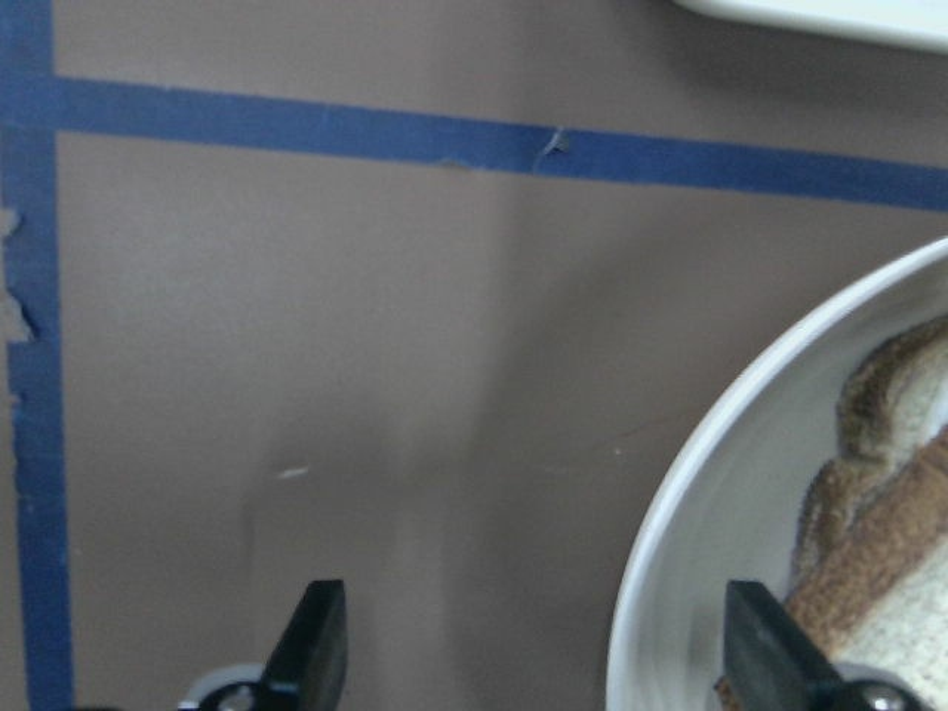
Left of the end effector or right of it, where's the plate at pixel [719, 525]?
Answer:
Right.
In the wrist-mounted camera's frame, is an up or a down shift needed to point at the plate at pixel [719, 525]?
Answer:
Up.
